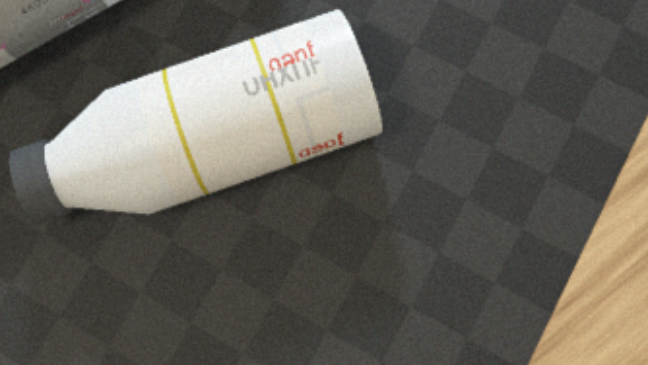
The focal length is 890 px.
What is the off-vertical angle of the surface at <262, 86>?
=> around 88°
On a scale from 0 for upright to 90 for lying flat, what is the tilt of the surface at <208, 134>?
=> around 65°
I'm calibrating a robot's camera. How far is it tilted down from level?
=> around 79°
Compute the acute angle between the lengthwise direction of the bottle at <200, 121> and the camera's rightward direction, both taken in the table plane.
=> around 19°
